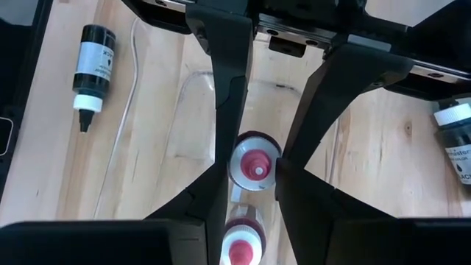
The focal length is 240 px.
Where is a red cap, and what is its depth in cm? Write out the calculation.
Location: (241, 251)
Opposite edges: (229, 252), (252, 252)
Apparent size = 252 - 229 = 23 px
True size ≈ 1.5 cm
Depth = focal length * true size / apparent size = 240 * 1.5 / 23 = 15.7 cm
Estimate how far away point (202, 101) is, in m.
0.275
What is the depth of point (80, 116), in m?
0.261
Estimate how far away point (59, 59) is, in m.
0.298
